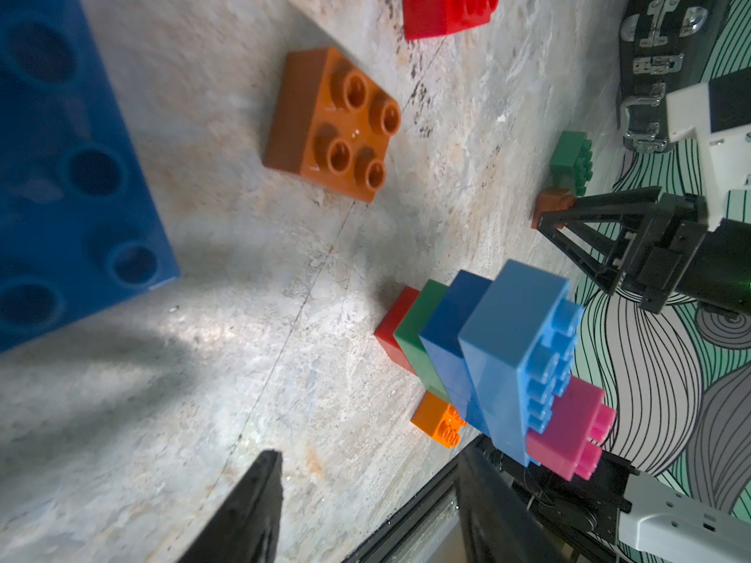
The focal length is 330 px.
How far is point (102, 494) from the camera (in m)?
0.095
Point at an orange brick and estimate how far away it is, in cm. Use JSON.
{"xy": [338, 118], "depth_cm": 9.4}
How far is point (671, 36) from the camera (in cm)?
32.2
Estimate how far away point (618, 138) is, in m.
0.510
